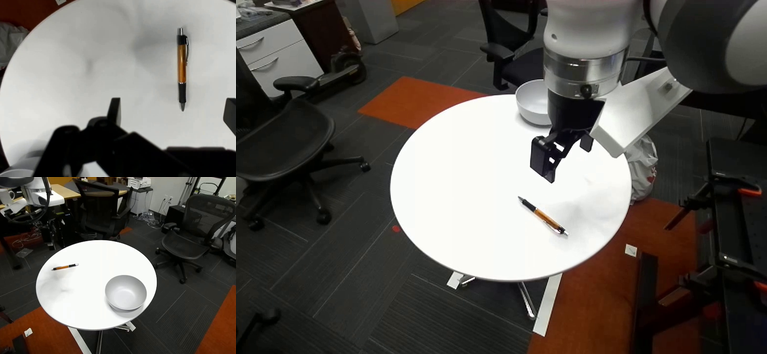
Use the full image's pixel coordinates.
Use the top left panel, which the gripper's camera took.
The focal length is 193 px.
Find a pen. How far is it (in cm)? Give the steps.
Pixel: (182, 64)
Edges: (182, 28), (184, 108)
Size in the image = sqrt((184 - 182)^2 + (108 - 28)^2) = 80 px
True size ≈ 13.7 cm
Distance = focal length * true size / size in the image = 193 * 13.7 / 80 = 33.1 cm
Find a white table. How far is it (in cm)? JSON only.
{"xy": [55, 77], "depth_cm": 33.8}
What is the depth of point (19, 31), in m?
1.03
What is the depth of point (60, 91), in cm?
34.6
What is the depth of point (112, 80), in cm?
33.0
